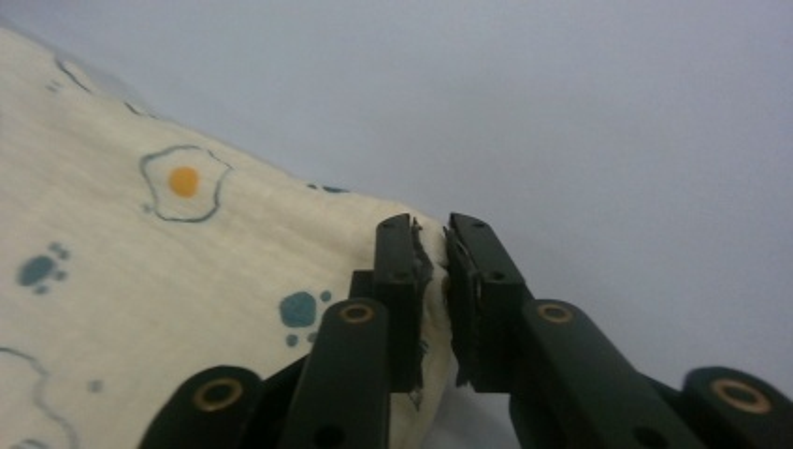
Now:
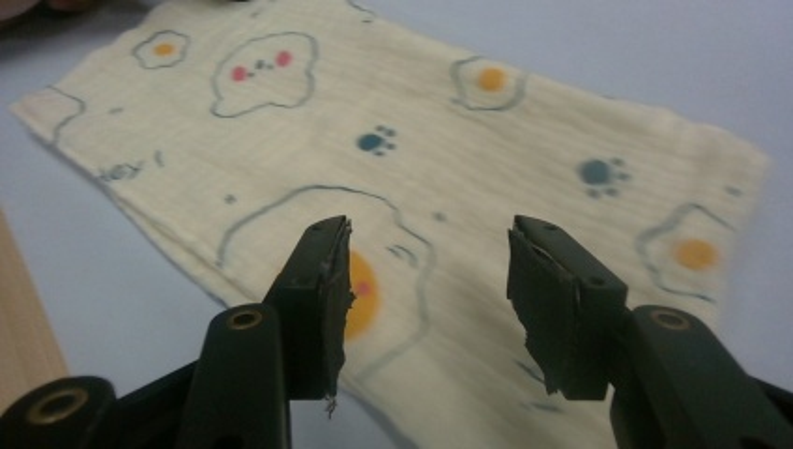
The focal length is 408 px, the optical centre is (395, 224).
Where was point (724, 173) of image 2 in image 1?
hidden
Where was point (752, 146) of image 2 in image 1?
hidden
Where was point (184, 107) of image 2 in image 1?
out of view
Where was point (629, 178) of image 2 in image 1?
hidden
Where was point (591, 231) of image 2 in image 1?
hidden
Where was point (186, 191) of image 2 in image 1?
out of view
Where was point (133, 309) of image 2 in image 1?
out of view
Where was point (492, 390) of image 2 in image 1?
out of view
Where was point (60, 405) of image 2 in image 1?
on the gripper
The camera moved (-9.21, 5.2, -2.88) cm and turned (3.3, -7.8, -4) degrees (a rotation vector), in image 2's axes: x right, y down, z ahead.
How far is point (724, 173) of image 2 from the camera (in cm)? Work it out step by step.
In image 1: hidden, so can't triangulate
Depth by eye: about 15.0 cm
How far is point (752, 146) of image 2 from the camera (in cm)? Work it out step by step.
In image 1: hidden, so can't triangulate
Depth by eye: about 15.3 cm
